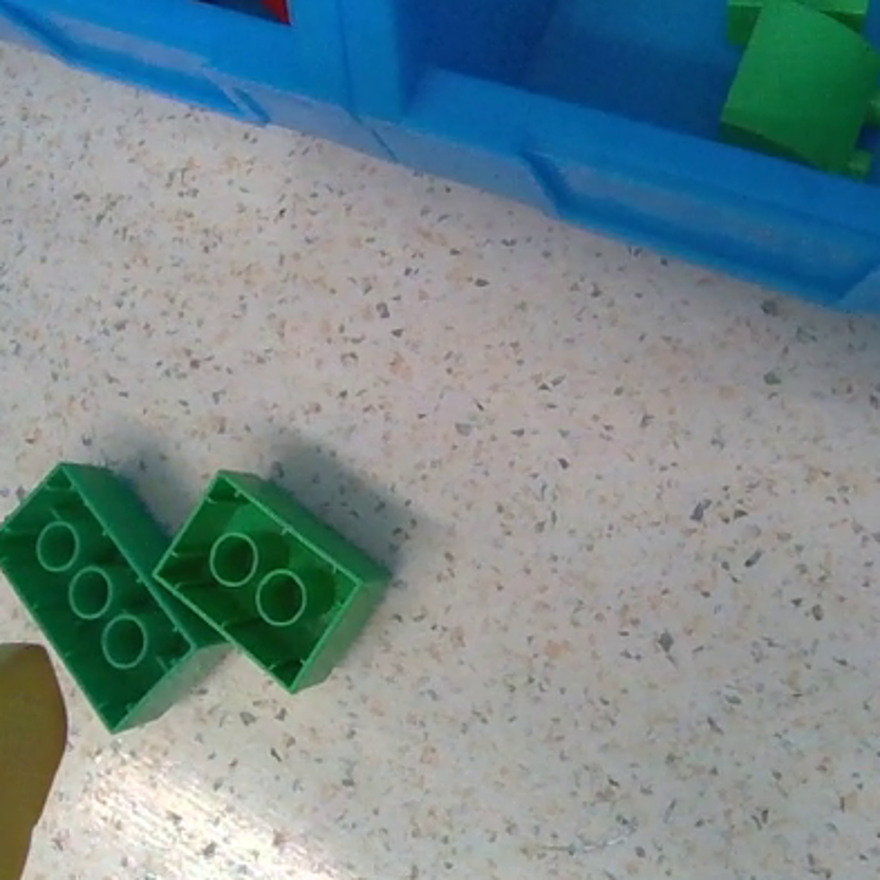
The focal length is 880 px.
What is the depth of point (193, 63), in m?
0.207
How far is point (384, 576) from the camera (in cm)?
21.7
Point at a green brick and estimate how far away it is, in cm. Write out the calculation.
Position in the image: (81, 545)
Endpoints: (39, 486), (178, 695)
Apparent size = sqrt((178 - 39)^2 + (695 - 486)^2) = 251 px
Actual size ≈ 6.6 cm
Distance from the camera = focal length * actual size / apparent size = 880 * 6.6 / 251 = 23.1 cm
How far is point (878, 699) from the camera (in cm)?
19.3
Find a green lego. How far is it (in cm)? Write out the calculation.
Position in the image: (256, 565)
Endpoints: (190, 518), (352, 642)
Apparent size = sqrt((352 - 190)^2 + (642 - 518)^2) = 204 px
Actual size ≈ 5.1 cm
Distance from the camera = focal length * actual size / apparent size = 880 * 5.1 / 204 = 22.0 cm
